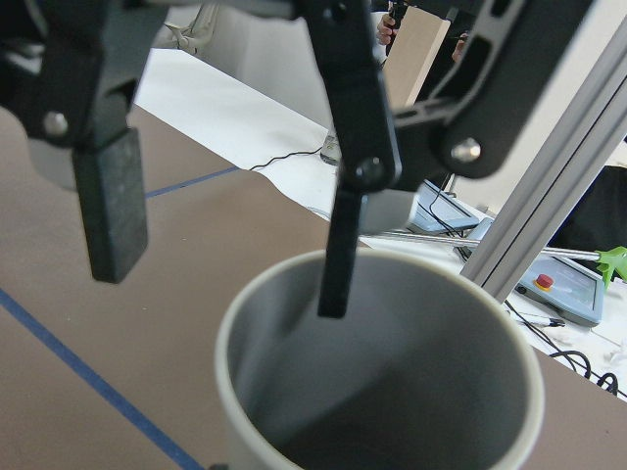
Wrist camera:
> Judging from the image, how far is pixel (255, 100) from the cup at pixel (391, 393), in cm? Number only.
131.4
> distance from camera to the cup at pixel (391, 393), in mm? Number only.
191
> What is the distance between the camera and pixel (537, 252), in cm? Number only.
51.4
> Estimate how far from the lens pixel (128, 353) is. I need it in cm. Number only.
36.8
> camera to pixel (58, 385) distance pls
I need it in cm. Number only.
32.6
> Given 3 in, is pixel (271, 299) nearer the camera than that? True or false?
false
